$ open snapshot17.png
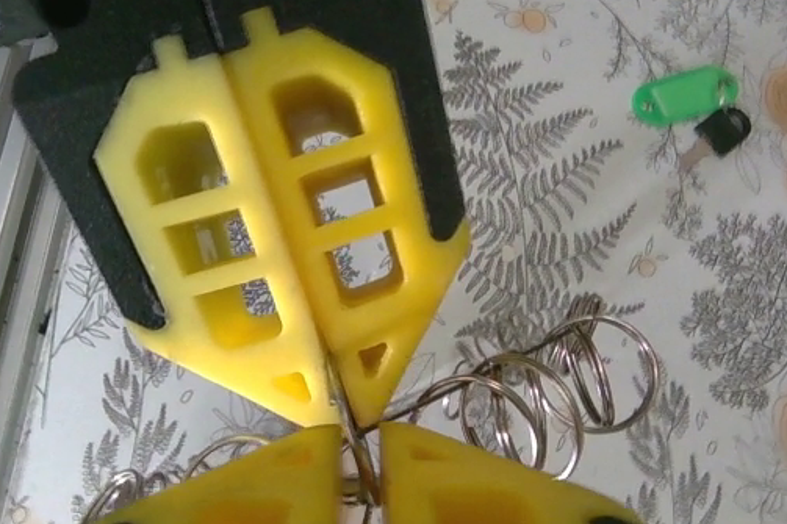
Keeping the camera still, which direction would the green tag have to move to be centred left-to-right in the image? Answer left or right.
left
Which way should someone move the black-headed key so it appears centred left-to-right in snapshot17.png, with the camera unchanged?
left
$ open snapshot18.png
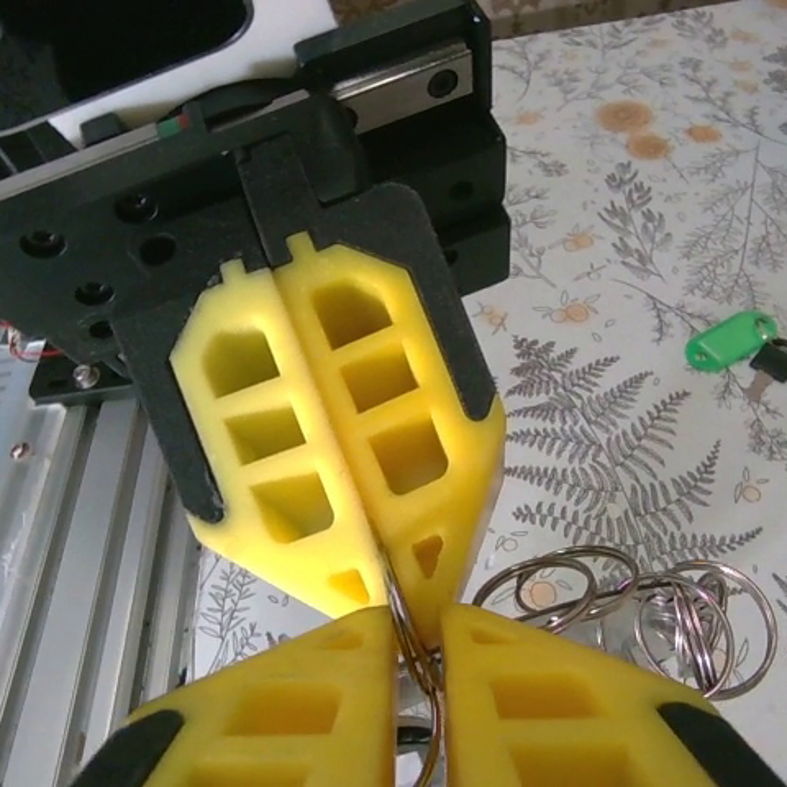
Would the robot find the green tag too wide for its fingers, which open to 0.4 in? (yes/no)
yes
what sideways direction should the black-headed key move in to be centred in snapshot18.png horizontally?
left
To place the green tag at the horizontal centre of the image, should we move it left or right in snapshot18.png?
left
